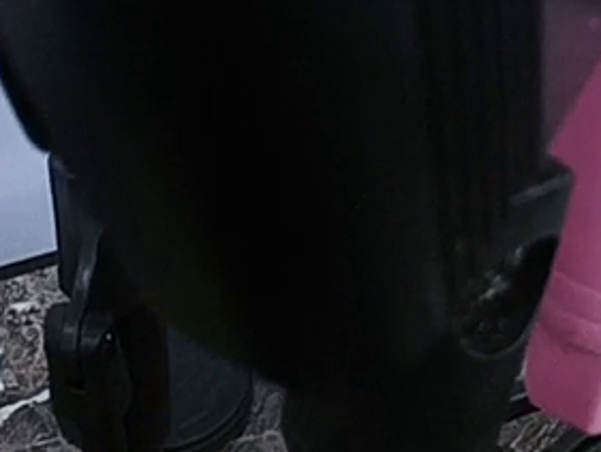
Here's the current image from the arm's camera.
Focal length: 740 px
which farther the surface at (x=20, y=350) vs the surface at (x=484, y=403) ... surface at (x=20, y=350)
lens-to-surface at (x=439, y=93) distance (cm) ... 4.1
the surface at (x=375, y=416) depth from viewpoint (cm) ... 6.4
